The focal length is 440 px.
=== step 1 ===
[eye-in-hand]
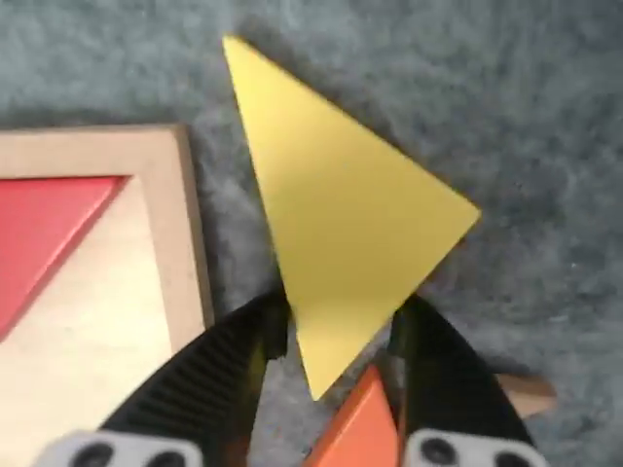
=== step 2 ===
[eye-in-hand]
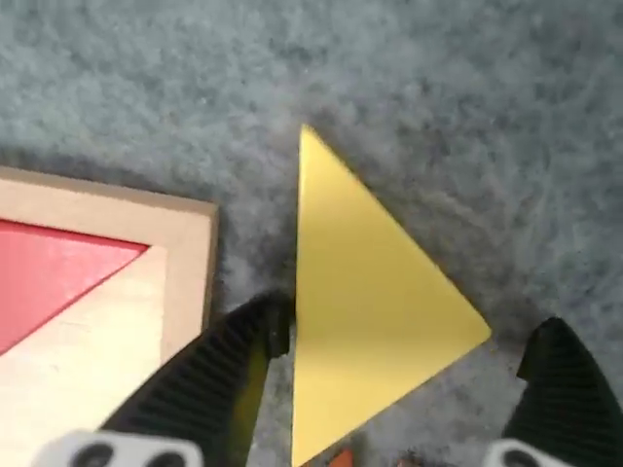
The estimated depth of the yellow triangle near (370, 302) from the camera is 0.106 m.
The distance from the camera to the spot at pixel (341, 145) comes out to 0.100 m.
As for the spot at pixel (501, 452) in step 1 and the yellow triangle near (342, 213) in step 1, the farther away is the yellow triangle near (342, 213) in step 1.
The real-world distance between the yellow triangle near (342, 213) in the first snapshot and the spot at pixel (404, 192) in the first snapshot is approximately 0.015 m.
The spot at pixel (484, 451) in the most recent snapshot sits 0.128 m from the camera.
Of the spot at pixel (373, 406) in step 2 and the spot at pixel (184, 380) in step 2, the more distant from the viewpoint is the spot at pixel (373, 406) in step 2.
